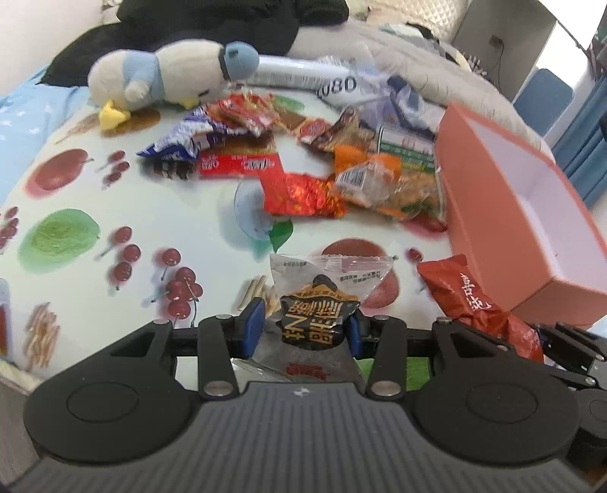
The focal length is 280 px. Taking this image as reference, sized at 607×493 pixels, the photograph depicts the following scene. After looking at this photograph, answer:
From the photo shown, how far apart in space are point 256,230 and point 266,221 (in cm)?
1.6

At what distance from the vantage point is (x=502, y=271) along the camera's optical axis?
0.229m

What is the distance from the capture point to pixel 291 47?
1.737 feet

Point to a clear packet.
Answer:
[322,296]

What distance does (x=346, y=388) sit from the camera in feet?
0.199

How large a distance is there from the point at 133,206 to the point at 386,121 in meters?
0.375

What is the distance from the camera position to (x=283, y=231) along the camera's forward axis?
0.283 meters

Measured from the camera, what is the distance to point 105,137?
310 mm

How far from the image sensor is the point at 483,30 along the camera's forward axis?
1.272 metres

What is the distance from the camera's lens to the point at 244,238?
10.51 inches

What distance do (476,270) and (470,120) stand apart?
10.77 inches

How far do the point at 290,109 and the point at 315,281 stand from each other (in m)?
0.372

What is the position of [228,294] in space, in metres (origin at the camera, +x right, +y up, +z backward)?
(-0.062, -0.047, -0.228)

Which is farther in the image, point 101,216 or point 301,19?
point 301,19

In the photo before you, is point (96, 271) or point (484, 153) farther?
point (484, 153)

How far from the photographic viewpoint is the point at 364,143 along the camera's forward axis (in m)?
0.364

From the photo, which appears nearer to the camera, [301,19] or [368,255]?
[368,255]

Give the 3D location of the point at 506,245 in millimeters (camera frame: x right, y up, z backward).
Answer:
(203, -8, -231)
